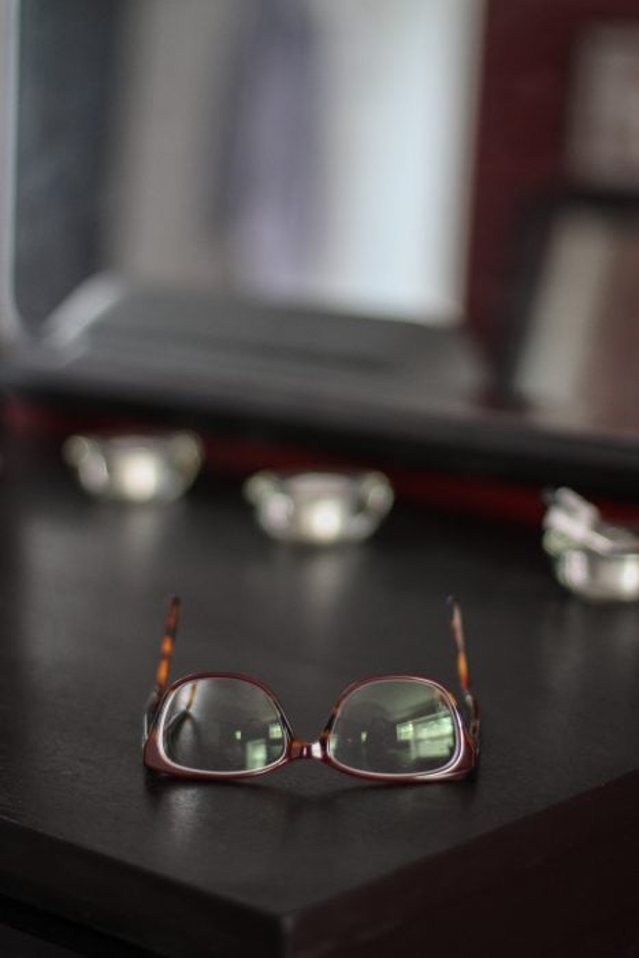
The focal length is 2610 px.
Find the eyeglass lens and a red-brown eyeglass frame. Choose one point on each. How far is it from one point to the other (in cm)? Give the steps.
Eyeglass lens: pixel (394, 728), depth ~ 105.8 cm
Red-brown eyeglass frame: pixel (298, 745), depth ~ 105.0 cm
Difference across the image ~ 3.9 cm
Depth difference = 105.8 - 105.0 = 0.8 cm
Straight-line distance = sqrt(difference across the image**2 + depth difference**2) = sqrt(3.9**2 + 0.8**2) = 4.0 cm
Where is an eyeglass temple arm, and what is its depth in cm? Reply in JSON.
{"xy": [464, 669], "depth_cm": 112.3}
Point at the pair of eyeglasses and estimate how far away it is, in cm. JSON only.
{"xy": [346, 739], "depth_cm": 105.4}
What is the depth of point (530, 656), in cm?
122.9
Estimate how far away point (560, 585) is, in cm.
137.9
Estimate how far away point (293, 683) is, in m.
1.177
